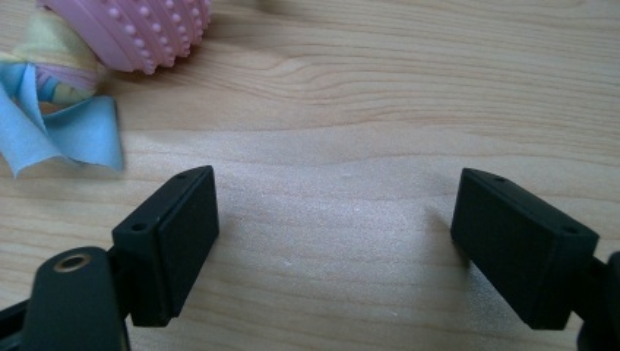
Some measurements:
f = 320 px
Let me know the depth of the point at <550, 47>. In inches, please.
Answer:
5.5
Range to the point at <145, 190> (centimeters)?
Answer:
10.7
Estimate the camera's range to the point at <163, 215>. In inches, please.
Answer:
2.4
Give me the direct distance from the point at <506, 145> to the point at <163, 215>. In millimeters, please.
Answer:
115
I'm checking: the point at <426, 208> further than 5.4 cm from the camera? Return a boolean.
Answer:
True
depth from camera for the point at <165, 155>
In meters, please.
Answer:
0.113
